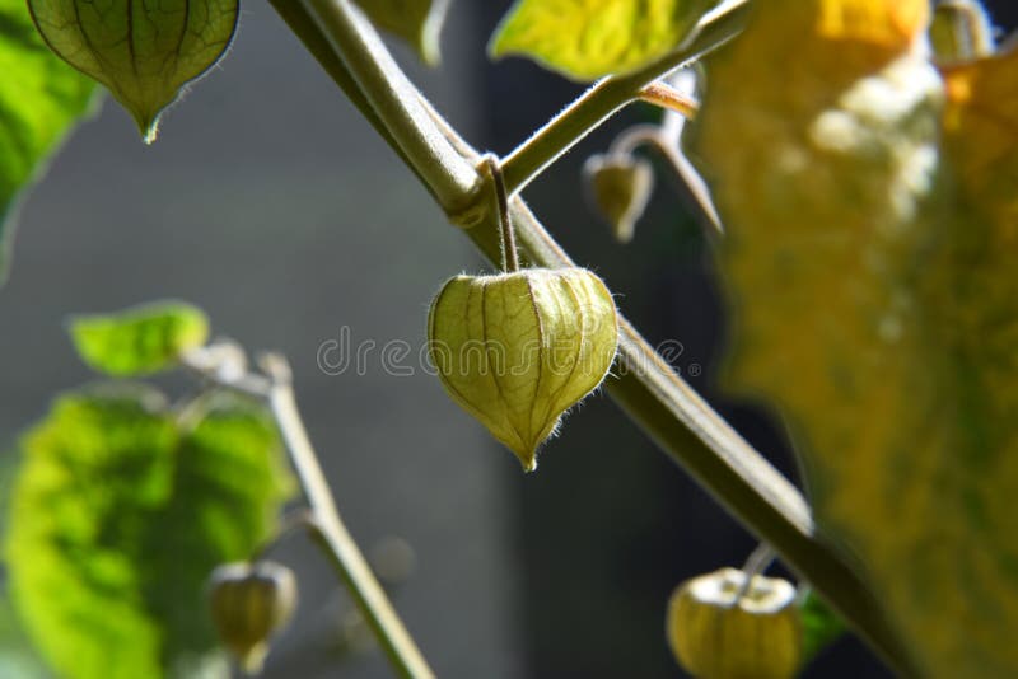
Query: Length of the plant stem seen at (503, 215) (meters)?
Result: 0.020 meters
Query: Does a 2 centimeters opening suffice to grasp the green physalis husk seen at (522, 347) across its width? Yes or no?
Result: No
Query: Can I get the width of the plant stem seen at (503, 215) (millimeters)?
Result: 2 millimeters
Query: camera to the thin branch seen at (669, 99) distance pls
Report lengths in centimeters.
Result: 34.3 centimeters
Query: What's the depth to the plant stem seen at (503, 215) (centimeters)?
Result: 32.5 centimeters
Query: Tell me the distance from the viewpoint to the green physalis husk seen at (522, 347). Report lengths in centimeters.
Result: 35.4 centimeters
